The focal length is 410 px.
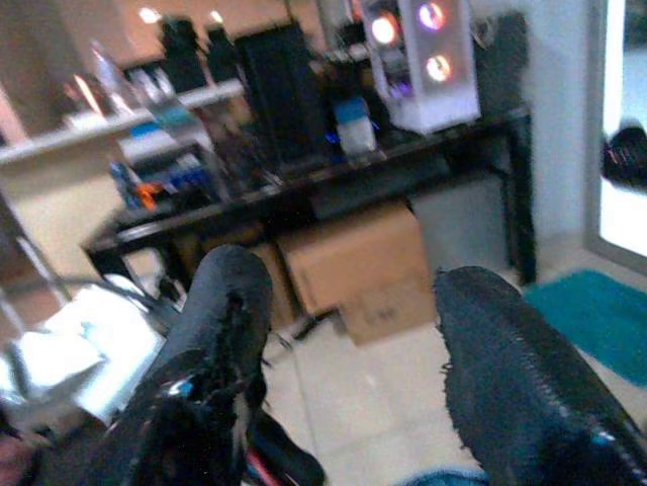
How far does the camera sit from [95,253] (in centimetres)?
117.3

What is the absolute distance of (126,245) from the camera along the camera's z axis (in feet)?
3.819

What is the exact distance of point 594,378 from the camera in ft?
0.218

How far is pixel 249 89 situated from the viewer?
1109 mm

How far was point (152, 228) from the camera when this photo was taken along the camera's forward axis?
115.7 centimetres

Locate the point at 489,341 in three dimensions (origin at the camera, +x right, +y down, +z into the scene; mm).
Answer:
(31, 19, 74)

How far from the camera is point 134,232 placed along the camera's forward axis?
1.163 meters

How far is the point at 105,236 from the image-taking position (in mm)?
1203

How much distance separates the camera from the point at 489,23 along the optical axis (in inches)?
47.05

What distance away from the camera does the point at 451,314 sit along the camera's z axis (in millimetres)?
91
